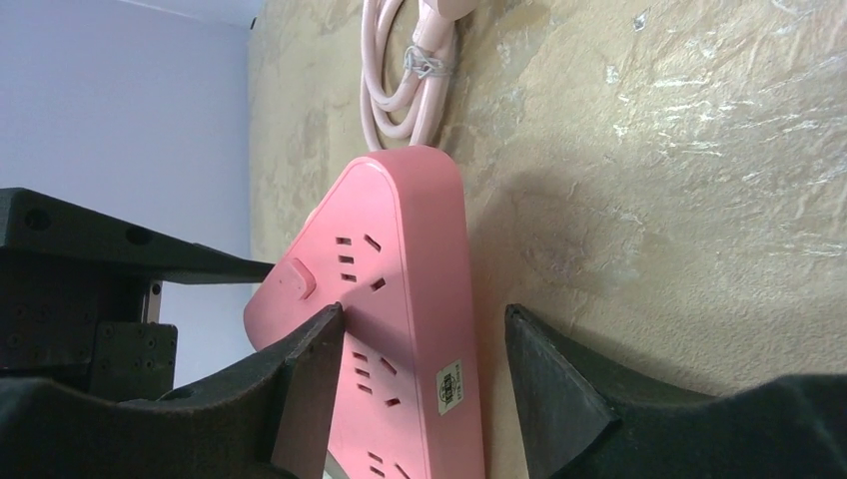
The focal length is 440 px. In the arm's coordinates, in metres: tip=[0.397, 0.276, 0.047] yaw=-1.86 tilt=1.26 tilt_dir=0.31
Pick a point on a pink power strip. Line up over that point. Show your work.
Pink power strip: at (375, 258)
Spot straight below the gripper: (426, 322)
Gap right in the image ≈ 0.009 m (measured in the arm's xy plane; from this camera angle, the point appears left of the landing spot)
Gap up in the image ≈ 0.020 m
Image right, in the arm's axes = (cos(yaw), sin(yaw)) = (cos(-1.86), sin(-1.86)) = (-0.285, -0.958)
Image up, in the arm's axes = (-sin(yaw), cos(yaw)) = (0.958, -0.285)
Move = gap right * image right + gap up * image up = 0.009 * (-0.285, -0.958) + 0.020 * (0.958, -0.285) = (0.017, -0.014) m
Target = tip + move = (0.397, 0.276) + (0.017, -0.014) = (0.414, 0.262) m
Distance to move = sqrt(0.017^2 + (-0.014)^2) = 0.022 m
Lined up before the move (within 0.02 m)? 0.022 >= 0.02, so no
